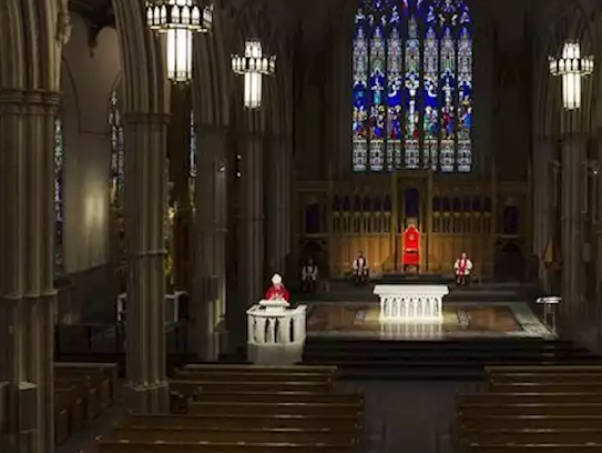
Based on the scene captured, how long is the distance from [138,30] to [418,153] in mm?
21646

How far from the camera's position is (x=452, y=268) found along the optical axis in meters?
38.8

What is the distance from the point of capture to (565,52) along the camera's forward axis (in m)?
23.7

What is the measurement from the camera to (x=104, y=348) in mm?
27686

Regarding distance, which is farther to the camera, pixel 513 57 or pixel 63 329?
pixel 513 57

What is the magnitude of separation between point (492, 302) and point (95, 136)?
12436mm

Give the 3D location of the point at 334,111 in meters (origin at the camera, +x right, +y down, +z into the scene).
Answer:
(1.18, -4.03, 39.68)

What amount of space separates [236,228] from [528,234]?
1027cm

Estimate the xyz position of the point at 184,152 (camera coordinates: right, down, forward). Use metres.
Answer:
(-3.32, -2.15, 33.13)

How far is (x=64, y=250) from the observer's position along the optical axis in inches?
1180

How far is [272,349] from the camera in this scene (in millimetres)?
24487

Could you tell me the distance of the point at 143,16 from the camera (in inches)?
762

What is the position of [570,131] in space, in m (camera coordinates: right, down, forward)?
(7.07, -2.47, 29.14)

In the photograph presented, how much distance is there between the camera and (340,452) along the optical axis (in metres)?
15.3

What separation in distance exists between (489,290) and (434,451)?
17.5 meters

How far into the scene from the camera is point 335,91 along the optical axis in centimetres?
3972

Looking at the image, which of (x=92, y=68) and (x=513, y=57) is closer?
(x=92, y=68)

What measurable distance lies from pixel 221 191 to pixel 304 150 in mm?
14006

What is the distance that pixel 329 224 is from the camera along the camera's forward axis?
128 ft

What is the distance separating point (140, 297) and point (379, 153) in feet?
68.3
